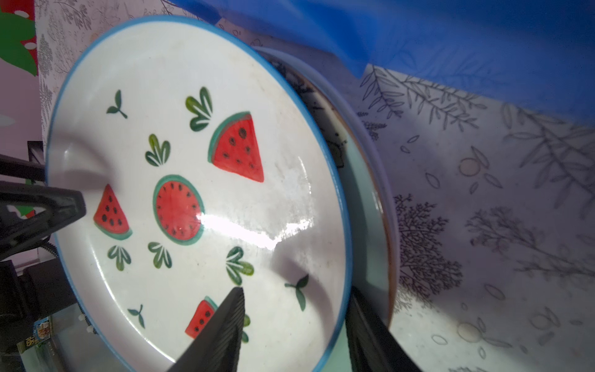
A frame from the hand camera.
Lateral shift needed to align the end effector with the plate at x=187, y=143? 6.2 centimeters to the left
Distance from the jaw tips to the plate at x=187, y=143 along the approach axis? Roughly 5.9 centimeters
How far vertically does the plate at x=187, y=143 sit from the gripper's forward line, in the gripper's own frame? 5.0 centimeters up
